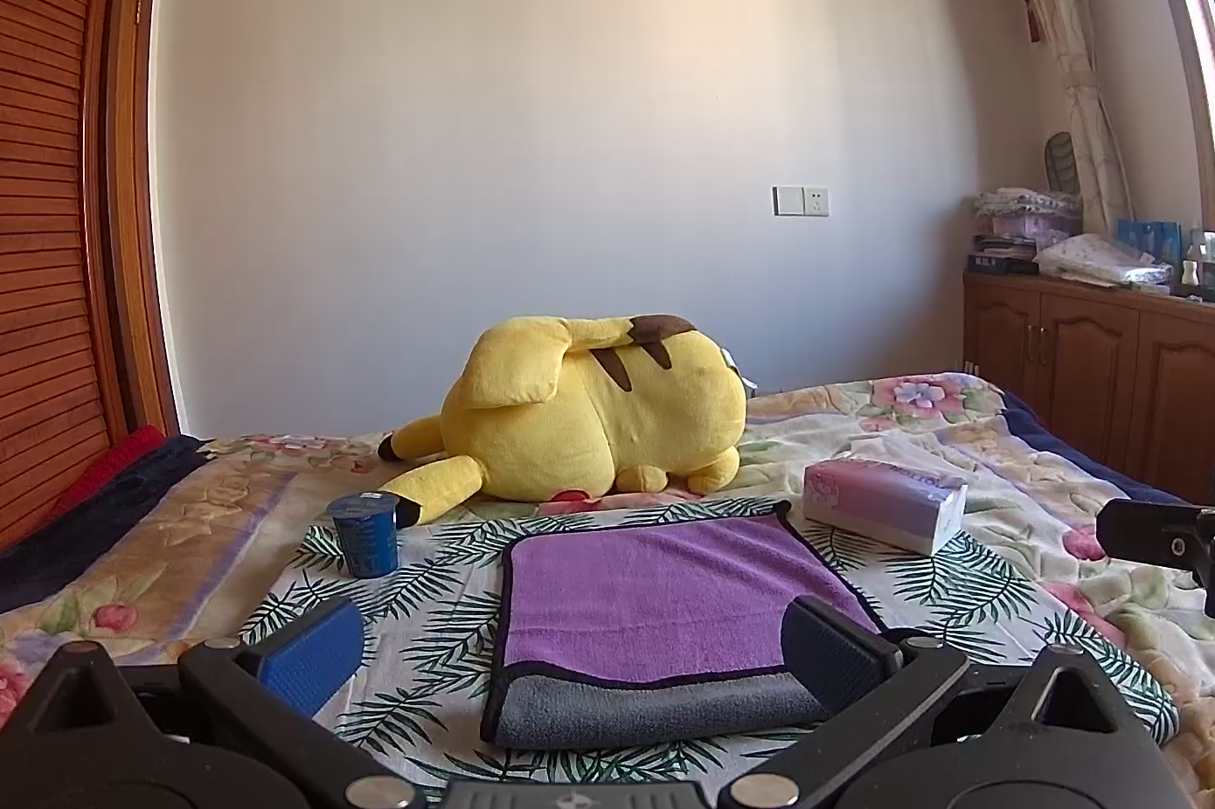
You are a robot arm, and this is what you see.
Q1. Which is the smaller object in reality, the blue cup or the yellow plush toy?
A1. The blue cup

Q2. To reach the blue cup in this image, which way should the yellow plush toy go vertically?
A2. Down

Q3. With respect to the yellow plush toy, where is the purple towel @ (668, 598) in depth from the camera: closer or farther?
A3. Closer

Q4. In the picture, would the purple towel @ (668, 598) be moved right or left to get to the blue cup?
A4. Left

Q5. Down or up in the picture: which way must the purple towel @ (668, 598) go to end up at the yellow plush toy?
A5. Up

Q6. To get the blue cup over to the yellow plush toy, would it have to go right or left in the image?
A6. Right

Q7. which direction does the yellow plush toy need to be dragged to reach the pink tissue pack, right or left?
A7. Right

